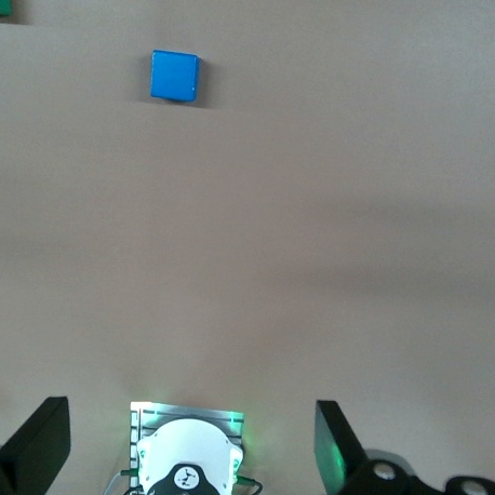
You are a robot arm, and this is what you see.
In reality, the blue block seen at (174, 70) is 5.2 centimeters wide.
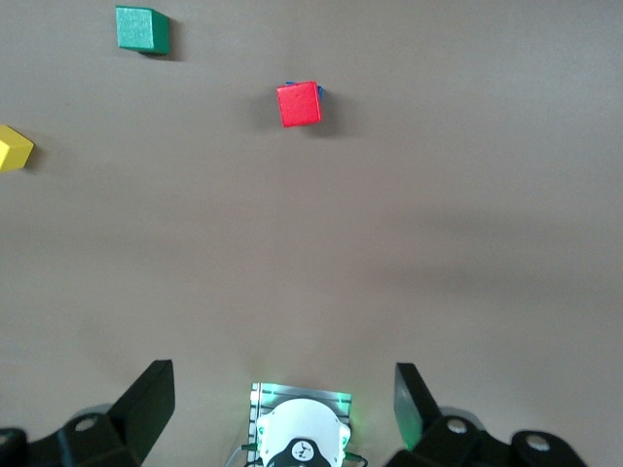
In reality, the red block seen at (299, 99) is 5.1 centimeters wide.
